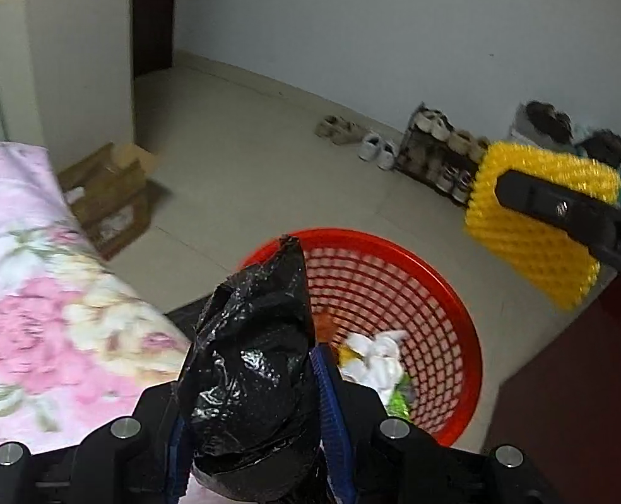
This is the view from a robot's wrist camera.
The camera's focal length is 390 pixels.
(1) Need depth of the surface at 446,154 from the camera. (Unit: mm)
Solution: 1602 mm
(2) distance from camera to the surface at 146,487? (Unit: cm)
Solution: 5.7 cm
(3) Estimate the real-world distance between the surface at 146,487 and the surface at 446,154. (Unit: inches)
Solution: 68.3 in
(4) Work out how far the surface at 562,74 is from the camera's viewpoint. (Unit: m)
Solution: 1.298 m
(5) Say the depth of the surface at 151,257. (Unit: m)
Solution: 1.097 m
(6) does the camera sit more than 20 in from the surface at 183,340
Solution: No
